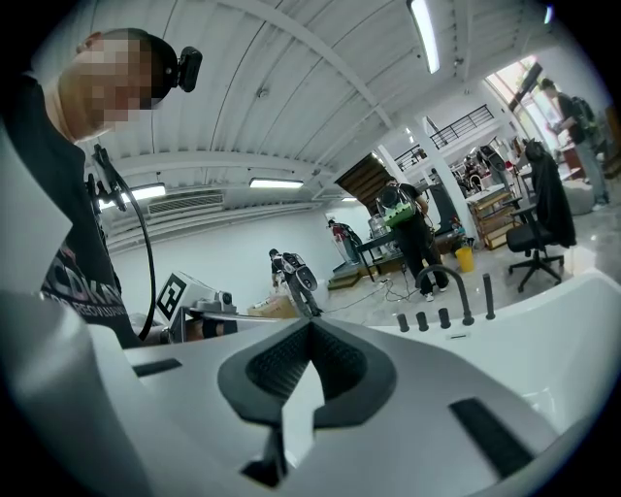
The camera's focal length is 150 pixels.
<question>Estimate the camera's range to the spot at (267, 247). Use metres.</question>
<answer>3.458 m</answer>
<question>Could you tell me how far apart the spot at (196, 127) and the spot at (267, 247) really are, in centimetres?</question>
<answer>271.5 cm</answer>
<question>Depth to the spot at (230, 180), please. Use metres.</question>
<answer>2.236 m</answer>
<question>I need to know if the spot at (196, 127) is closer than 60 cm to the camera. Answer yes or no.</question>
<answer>No</answer>
